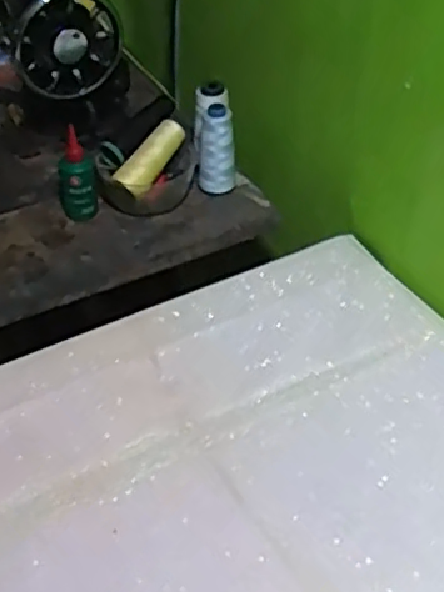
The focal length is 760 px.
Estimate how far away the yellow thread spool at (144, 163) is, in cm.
92.9
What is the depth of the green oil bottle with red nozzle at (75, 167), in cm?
90.4
